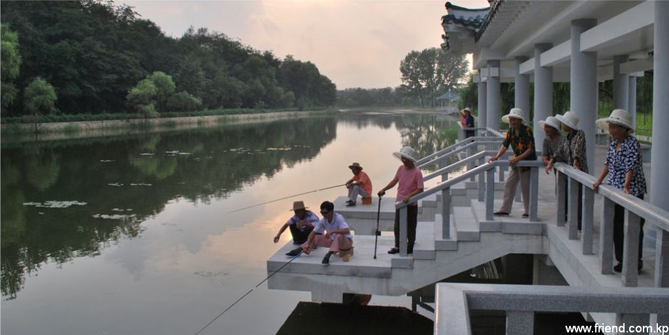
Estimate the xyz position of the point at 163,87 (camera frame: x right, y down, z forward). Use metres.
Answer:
(-15.41, -7.22, 55.72)

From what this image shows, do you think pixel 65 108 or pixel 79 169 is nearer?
pixel 79 169

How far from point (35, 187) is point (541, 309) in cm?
1873

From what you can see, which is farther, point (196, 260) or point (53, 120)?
point (53, 120)

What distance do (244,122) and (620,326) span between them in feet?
223

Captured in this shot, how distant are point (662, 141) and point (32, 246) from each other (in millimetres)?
10212

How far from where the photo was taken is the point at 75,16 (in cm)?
5191

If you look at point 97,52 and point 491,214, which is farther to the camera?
point 97,52

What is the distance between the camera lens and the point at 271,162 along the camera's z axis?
2550cm

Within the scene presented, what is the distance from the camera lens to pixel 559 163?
6027 mm

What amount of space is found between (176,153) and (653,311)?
91.7 ft

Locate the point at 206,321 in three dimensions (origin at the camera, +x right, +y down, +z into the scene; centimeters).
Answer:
(-156, 188, 753)

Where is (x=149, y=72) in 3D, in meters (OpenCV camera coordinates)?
(-18.88, -9.66, 63.19)

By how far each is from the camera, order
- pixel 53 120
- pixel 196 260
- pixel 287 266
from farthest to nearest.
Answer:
pixel 53 120, pixel 196 260, pixel 287 266

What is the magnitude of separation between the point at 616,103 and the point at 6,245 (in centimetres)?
1381

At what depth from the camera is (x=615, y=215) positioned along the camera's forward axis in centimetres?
475

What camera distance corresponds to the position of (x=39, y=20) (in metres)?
51.2

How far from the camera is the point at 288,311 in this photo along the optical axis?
8102 millimetres

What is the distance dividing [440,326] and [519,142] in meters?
4.93

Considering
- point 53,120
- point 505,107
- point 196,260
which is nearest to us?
point 196,260

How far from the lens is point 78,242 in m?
11.5

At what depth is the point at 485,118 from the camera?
20188 mm

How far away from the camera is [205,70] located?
256 ft
